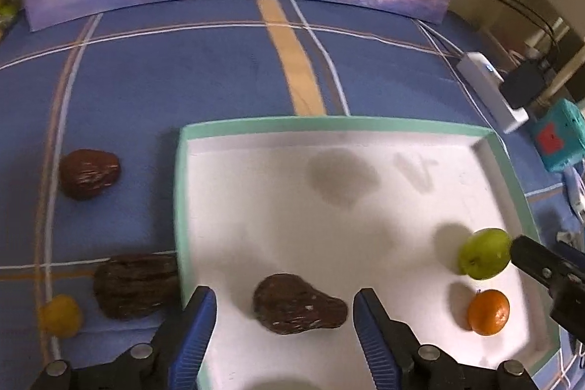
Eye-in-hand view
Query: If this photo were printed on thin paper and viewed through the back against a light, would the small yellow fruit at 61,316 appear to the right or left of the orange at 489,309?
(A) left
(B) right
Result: (B)
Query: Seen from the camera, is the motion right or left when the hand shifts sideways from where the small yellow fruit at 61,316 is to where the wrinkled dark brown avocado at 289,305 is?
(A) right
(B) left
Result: (A)
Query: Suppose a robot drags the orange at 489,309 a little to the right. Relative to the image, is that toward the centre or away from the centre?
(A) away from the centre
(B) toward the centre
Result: (A)
